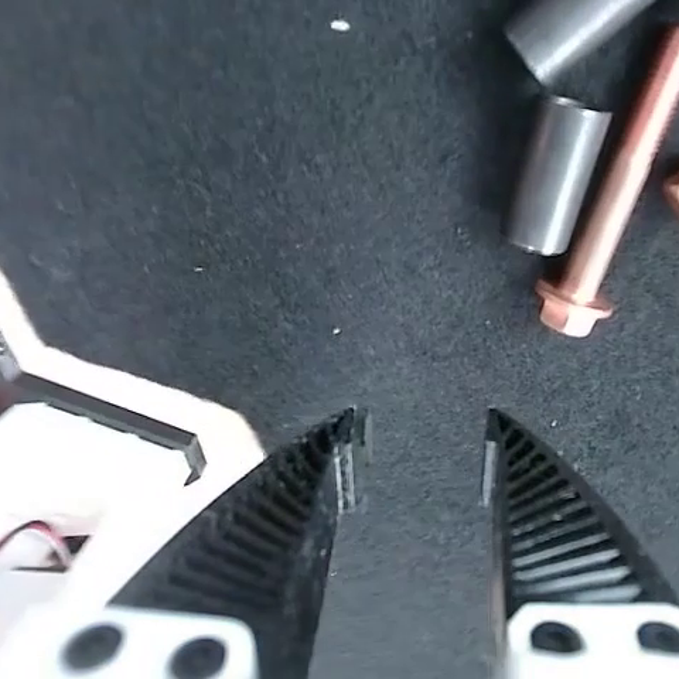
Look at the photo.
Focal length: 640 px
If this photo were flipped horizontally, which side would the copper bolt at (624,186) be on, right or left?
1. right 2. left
2.
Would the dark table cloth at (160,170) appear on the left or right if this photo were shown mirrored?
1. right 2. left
1.
